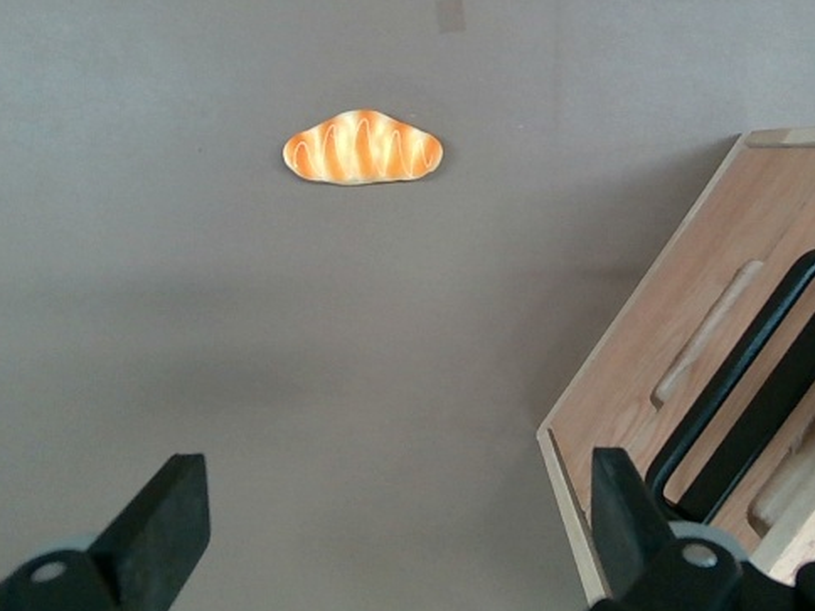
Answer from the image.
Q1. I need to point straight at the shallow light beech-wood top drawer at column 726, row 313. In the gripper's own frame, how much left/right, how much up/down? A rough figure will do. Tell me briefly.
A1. You'd move 20 cm right and 5 cm down.

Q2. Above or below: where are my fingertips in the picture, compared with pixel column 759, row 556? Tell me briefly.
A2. The fingertips appear above pixel column 759, row 556 in the picture.

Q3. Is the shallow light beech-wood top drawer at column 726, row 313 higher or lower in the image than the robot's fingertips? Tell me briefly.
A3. In the image, the shallow light beech-wood top drawer at column 726, row 313 appears higher than the robot's fingertips.

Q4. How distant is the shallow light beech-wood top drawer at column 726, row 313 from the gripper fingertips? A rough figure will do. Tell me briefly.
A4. That's about 34 cm.

